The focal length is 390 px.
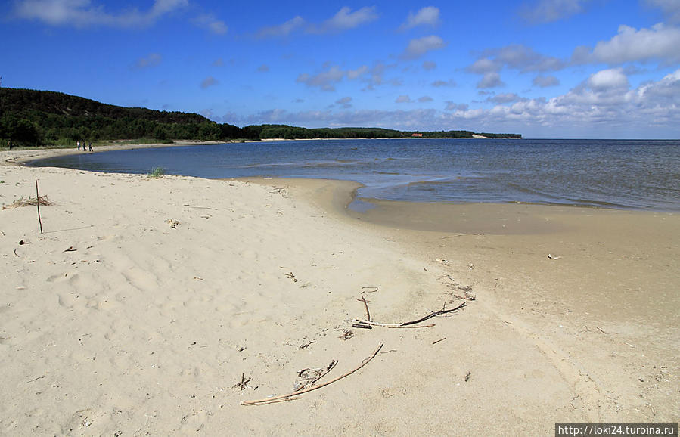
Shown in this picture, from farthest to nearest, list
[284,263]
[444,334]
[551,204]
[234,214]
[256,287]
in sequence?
[551,204] > [234,214] > [284,263] > [256,287] > [444,334]

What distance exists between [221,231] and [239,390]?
425 cm

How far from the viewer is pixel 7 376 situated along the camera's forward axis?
273 cm

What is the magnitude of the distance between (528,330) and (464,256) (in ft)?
9.35

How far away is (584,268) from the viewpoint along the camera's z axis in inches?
240

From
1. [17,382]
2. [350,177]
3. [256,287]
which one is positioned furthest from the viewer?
[350,177]

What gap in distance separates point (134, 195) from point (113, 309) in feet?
21.2

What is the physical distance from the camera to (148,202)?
8625 mm

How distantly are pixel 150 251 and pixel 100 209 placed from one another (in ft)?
9.13

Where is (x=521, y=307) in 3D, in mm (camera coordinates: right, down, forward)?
(2163, 1059, 4684)

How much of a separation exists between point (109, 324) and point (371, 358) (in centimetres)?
236

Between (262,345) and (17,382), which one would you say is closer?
(17,382)

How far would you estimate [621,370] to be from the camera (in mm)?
3373

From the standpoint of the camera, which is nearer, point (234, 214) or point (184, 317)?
point (184, 317)

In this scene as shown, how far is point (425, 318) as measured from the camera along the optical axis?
13.9 ft

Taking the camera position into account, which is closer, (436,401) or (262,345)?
(436,401)

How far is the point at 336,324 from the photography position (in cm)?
405

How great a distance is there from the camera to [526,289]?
17.2 ft

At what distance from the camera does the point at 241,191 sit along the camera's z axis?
40.8 feet

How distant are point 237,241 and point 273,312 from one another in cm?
251

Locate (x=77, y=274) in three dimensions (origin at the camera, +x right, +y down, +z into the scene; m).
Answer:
(-2.86, 0.61, 4.29)

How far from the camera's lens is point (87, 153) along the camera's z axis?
156ft

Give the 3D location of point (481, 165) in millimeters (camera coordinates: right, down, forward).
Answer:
(10777, -4063, 29953)
